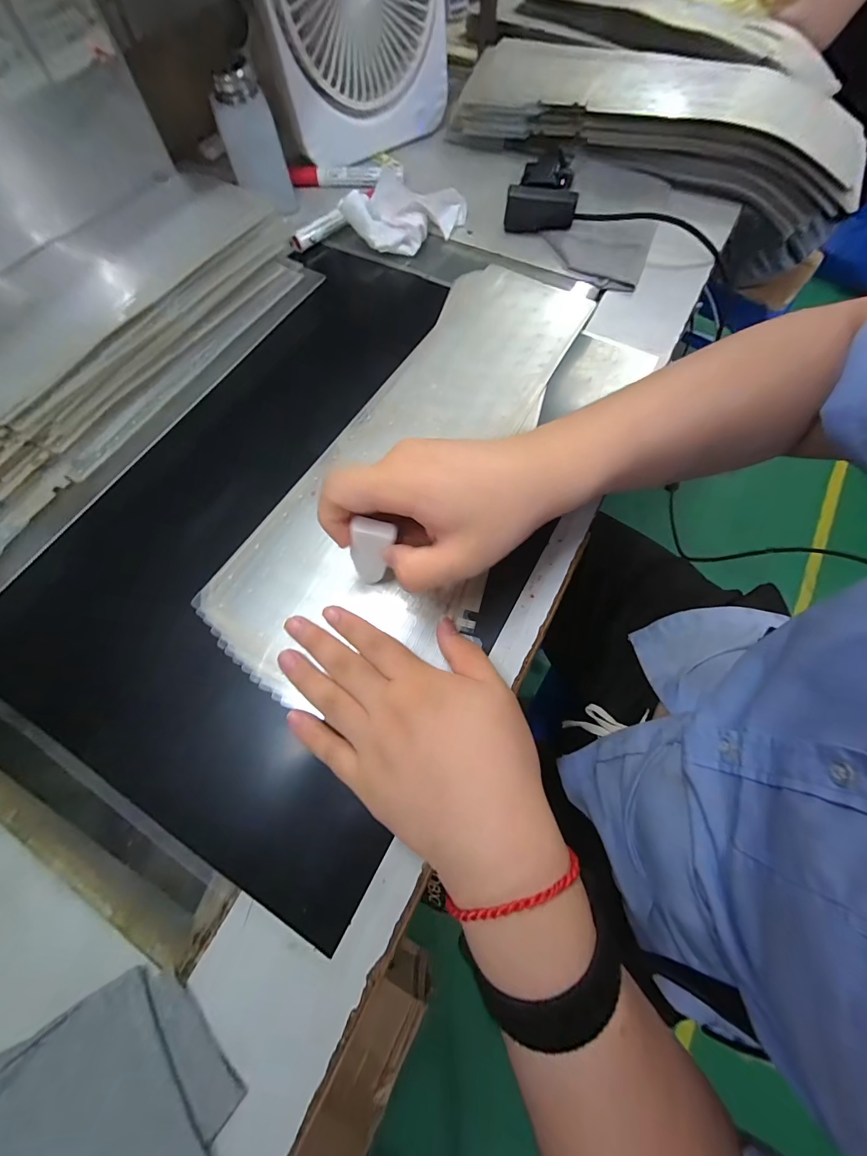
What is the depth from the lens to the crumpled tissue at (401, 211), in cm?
38.0
